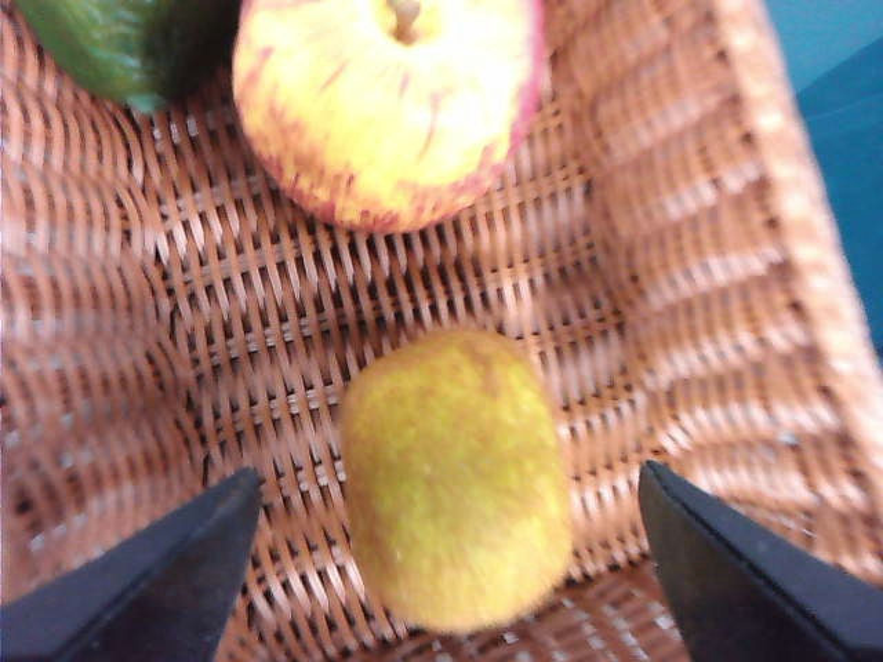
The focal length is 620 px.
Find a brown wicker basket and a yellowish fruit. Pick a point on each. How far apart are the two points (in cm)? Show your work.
Brown wicker basket: at (691, 276), depth ≈ 17.0 cm
Yellowish fruit: at (455, 476), depth ≈ 14.0 cm
Gap in the image plane ≈ 8.0 cm
Depth gap = 17.0 - 14.0 = 3.0 cm
Distance = √(gap in the image plane² + depth gap²) = √(8.0² + 3.0²) = 8.5 cm
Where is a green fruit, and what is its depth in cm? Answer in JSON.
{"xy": [123, 50], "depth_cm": 14.8}
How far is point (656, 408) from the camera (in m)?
0.19
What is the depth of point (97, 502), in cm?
14.6
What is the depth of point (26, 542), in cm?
12.6
